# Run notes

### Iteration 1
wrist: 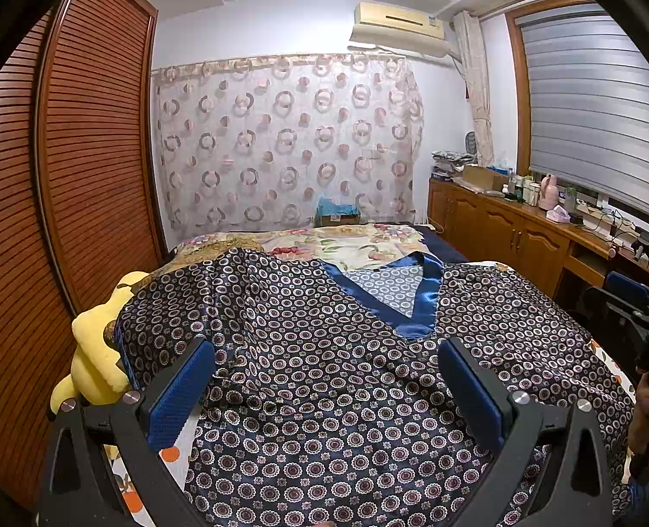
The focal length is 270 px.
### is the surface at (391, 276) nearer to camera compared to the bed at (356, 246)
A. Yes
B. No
A.


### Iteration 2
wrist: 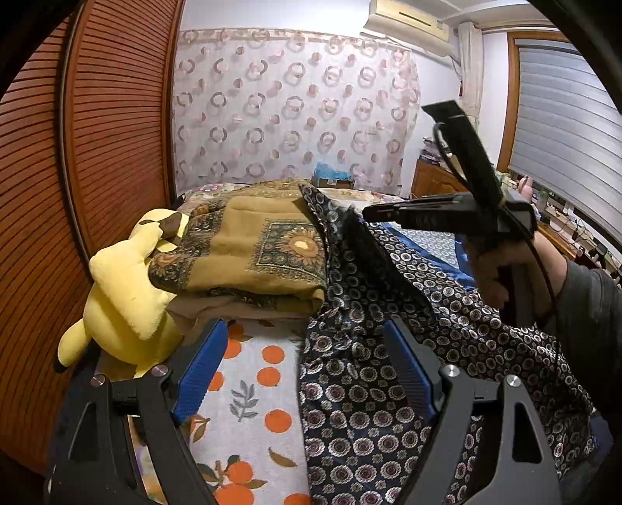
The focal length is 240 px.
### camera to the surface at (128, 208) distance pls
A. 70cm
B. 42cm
A.

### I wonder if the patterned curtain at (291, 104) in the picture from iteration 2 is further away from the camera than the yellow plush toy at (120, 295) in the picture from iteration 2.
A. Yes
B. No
A.

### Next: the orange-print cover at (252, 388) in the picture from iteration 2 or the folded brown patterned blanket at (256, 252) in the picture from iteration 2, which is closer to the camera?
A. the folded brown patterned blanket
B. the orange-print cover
B.

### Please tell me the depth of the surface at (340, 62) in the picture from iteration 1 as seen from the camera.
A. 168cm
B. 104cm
A.

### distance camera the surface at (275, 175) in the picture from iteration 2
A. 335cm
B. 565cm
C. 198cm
C.

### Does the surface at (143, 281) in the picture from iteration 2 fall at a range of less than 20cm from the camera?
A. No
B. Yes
A.

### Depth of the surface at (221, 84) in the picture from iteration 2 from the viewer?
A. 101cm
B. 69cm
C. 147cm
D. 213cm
C.

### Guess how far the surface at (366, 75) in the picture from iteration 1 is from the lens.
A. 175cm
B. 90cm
A.

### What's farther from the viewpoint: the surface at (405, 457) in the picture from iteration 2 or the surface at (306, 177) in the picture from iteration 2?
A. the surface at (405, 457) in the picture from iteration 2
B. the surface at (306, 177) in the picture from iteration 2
B.

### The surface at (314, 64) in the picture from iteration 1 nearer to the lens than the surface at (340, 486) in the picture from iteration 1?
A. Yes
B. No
B.

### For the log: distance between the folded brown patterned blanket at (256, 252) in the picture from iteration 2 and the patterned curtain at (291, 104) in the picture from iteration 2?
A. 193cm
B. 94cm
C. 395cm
A.

